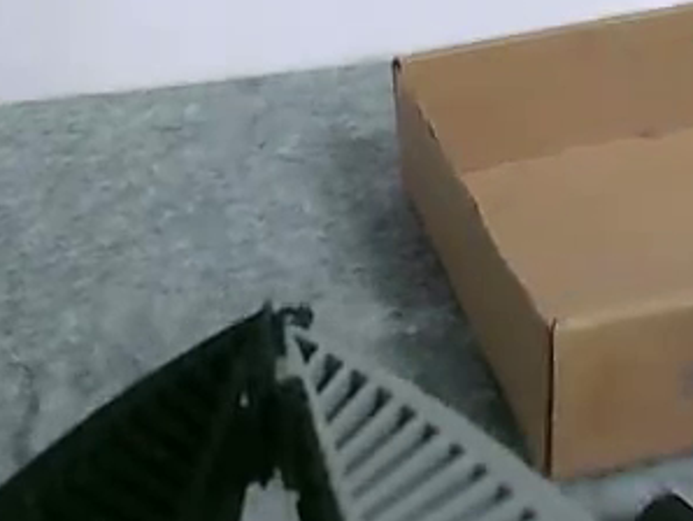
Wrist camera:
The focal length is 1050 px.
Question: I want the one farther from the camera, pixel <601, 261> or pixel <410, 29>. Use a full sentence.
Answer: Between pixel <601, 261> and pixel <410, 29>, the greater distance from the camera belongs to pixel <410, 29>.

Question: I'm trying to figure out if pixel <363, 501> or pixel <108, 305> is closer to the camera. Which? Use a full sentence.
Answer: Of the two, pixel <363, 501> and pixel <108, 305>, the one nearest the camera is pixel <363, 501>.

Question: What's the camera depth reading for pixel <343, 310>? Round it. Use a full sentence.
Answer: The estimated depth of pixel <343, 310> from the camera is 33 cm.

Question: What distance separates pixel <547, 54> from the camera? Round it. Use a full sentence.
Answer: The distance between the lens and pixel <547, 54> is 36 cm.

Question: please estimate depth for pixel <280, 284>
Round it. Use a full sentence.
Answer: The scene depth at pixel <280, 284> is 34 cm.

Question: I'm wondering how far pixel <108, 305> is from pixel <280, 284>. Round it. Use a full sentence.
Answer: Measured in 3D, the distance from pixel <280, 284> to pixel <108, 305> is 6 cm.

Question: Give the 3D distance separating pixel <547, 54> and pixel <410, 29>. Round it. Use a full sentence.
Answer: Measured in 3D, the distance from pixel <547, 54> to pixel <410, 29> is 11 cm.

Question: What's the 3D distance pixel <363, 501> to pixel <601, 261>? Round it. Use a full sentence.
Answer: The segment joining pixel <363, 501> and pixel <601, 261> has a length of 25 cm.

